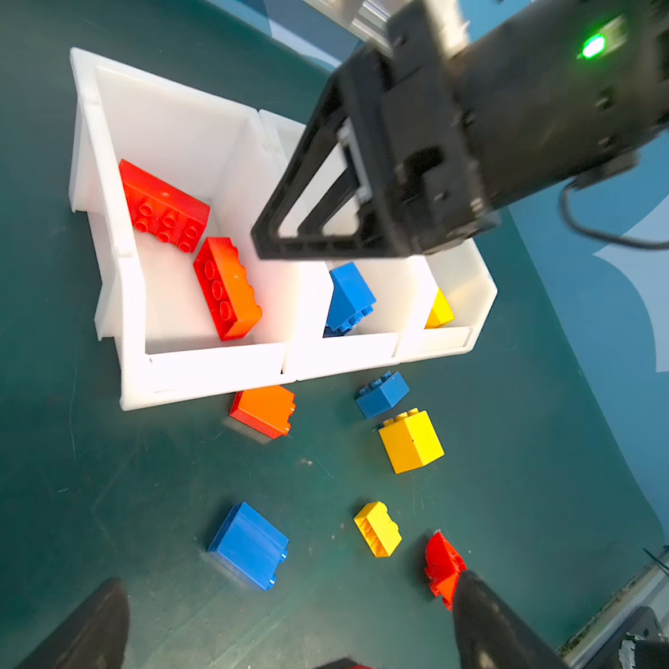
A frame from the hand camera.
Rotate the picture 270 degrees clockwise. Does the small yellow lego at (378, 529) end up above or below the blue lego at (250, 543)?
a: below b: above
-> b
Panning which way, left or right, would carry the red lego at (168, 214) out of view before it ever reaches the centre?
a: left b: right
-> b
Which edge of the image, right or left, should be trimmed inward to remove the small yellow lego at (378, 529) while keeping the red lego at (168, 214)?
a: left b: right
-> b
